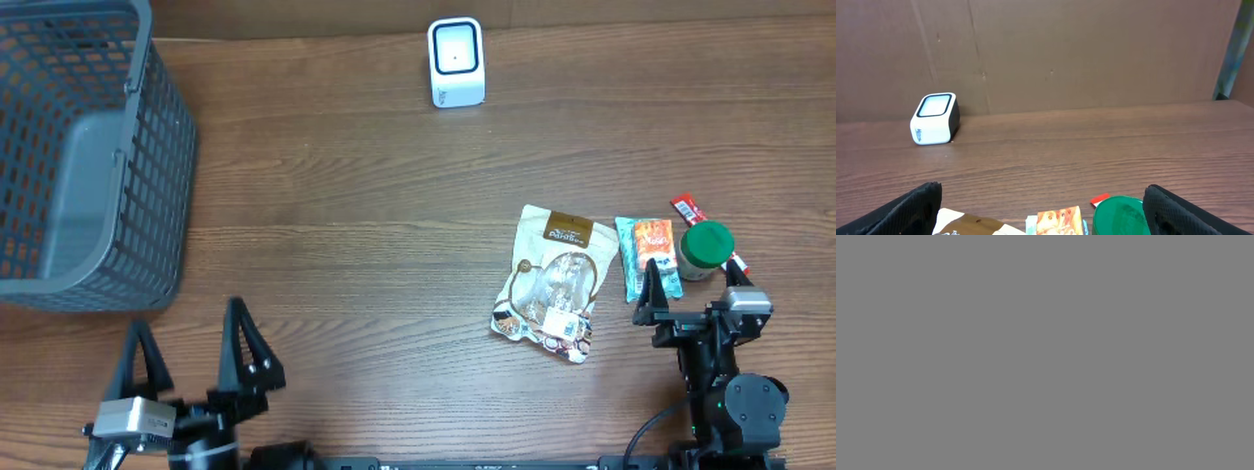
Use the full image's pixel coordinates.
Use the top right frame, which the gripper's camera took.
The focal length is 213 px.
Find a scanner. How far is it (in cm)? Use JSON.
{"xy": [936, 117], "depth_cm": 48.5}
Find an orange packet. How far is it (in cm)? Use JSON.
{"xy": [1058, 222], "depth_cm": 23.0}
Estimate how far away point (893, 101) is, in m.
0.638
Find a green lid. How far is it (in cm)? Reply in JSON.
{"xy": [1120, 214], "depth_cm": 19.8}
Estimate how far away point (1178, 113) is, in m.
0.556
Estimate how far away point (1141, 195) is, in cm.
31.9
